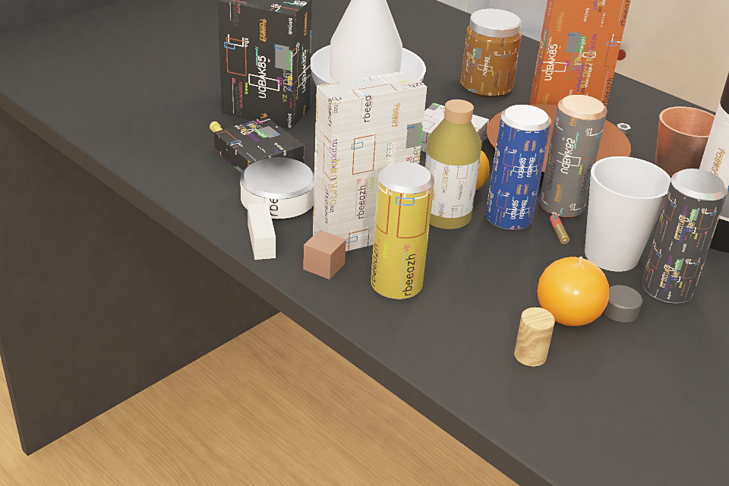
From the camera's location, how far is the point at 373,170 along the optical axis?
3.169 feet

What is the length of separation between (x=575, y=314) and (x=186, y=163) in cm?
50.5

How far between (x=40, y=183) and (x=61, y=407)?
1.650 ft

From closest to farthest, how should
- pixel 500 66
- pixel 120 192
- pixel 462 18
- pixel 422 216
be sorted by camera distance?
pixel 422 216
pixel 120 192
pixel 500 66
pixel 462 18

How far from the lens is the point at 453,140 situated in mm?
1000

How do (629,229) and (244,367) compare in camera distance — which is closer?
(629,229)

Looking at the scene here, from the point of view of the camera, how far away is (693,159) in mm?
1118

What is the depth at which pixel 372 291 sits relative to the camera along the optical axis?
96.0 cm

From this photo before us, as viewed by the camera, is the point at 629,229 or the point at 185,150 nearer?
the point at 629,229

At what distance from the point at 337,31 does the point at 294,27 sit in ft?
0.566

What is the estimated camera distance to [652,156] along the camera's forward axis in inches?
47.75

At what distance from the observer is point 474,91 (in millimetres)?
1318

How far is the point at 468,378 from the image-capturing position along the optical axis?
865 millimetres

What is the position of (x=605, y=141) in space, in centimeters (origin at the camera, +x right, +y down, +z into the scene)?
(30.8, -13.0, 121.3)

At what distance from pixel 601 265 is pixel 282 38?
1.533 ft

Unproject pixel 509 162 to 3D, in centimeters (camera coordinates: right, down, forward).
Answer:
(15.4, -8.5, 100.9)

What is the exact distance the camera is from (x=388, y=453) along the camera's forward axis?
189.5cm

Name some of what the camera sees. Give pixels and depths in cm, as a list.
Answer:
- can (279, 187): 104.4 cm
- box (256, 143): 113.4 cm
